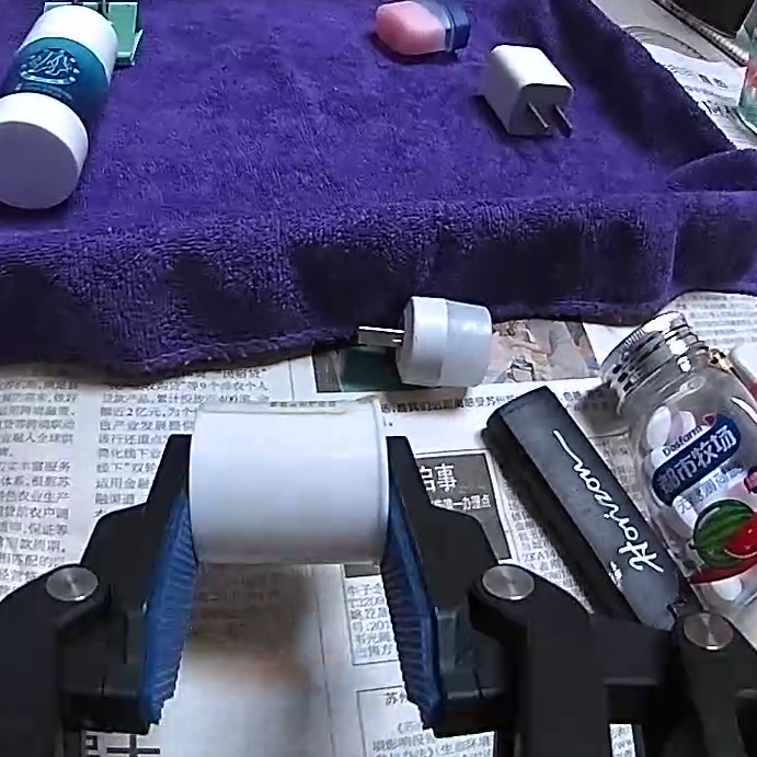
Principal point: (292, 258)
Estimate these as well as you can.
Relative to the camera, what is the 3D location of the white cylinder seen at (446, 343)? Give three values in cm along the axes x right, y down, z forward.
(3.9, 1.3, 16.0)
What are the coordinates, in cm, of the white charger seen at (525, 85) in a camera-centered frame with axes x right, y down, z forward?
(8.9, -7.5, 23.2)
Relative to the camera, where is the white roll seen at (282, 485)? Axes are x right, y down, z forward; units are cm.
(-0.1, 2.9, 9.6)
